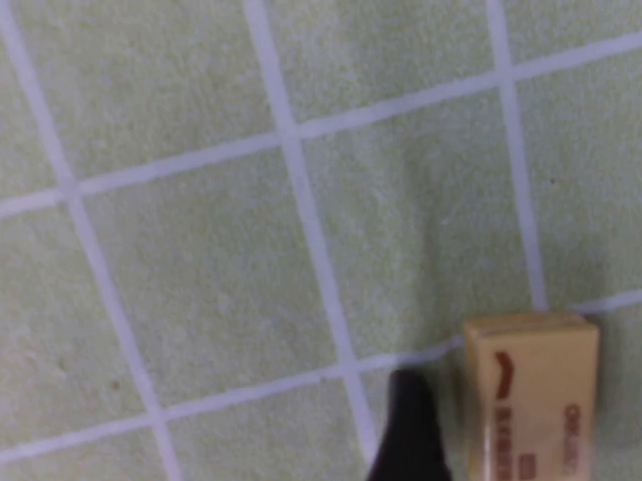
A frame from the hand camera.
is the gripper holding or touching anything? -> nothing that i can clearly see
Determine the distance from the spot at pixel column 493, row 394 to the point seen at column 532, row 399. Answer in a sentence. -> Between the spot at pixel column 493, row 394 and the point seen at column 532, row 399, the distance is 0.7 centimetres.
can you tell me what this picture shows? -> a blurry close-up of pale greenish tiles with light grout lines, with a tan block with dark reddish markings and a dark blurry shape near the bottom right.
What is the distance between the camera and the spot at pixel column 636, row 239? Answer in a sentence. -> The z-distance from the camera to the spot at pixel column 636, row 239 is 12.3 centimetres.
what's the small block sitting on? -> it's sitting on a tiled surface, next to a dark blurry shape.
